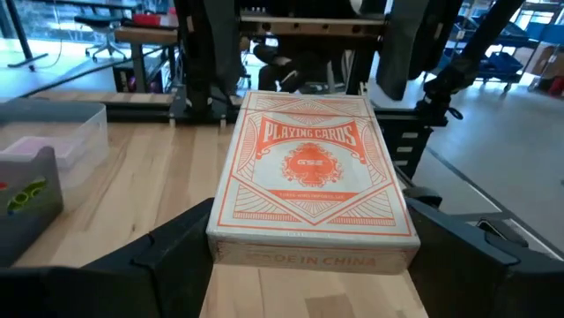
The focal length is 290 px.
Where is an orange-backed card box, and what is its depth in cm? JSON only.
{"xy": [310, 211], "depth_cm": 9.3}
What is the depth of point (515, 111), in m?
3.760
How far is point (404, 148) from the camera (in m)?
0.761
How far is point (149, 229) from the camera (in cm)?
35.4
